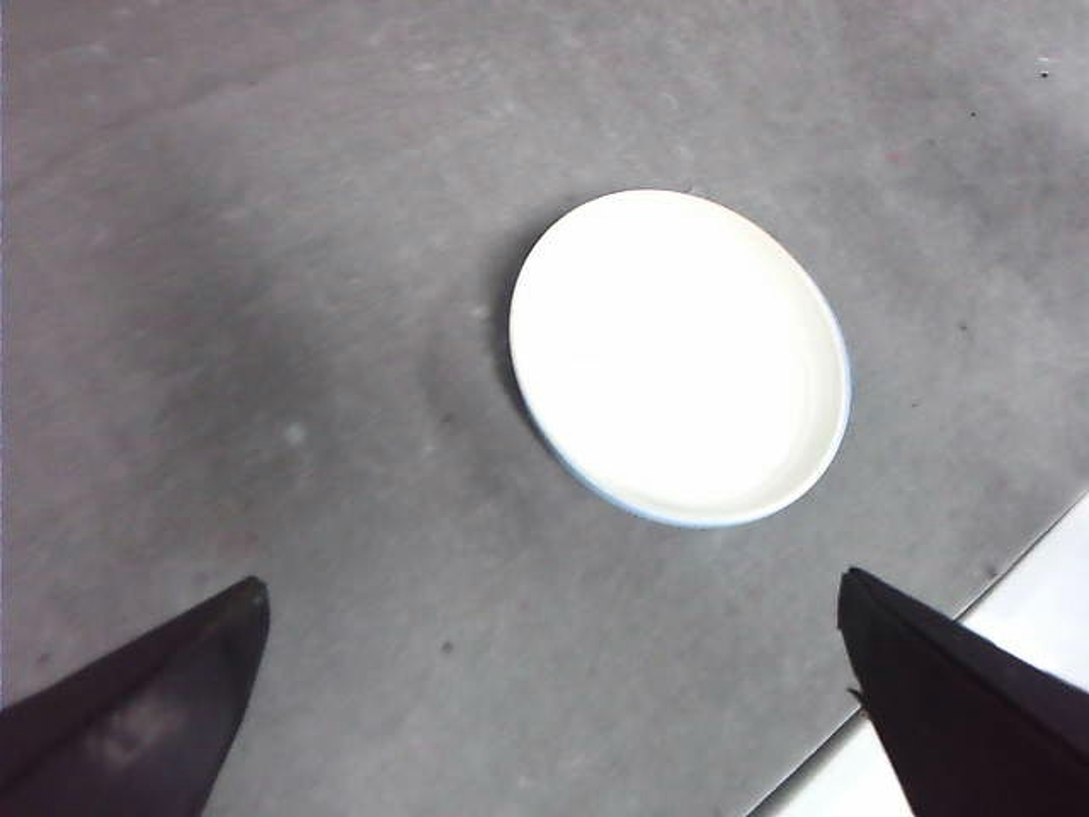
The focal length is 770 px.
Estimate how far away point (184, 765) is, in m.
0.10
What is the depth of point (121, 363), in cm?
40.4
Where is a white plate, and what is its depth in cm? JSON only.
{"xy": [678, 353], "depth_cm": 45.9}
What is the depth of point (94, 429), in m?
0.39
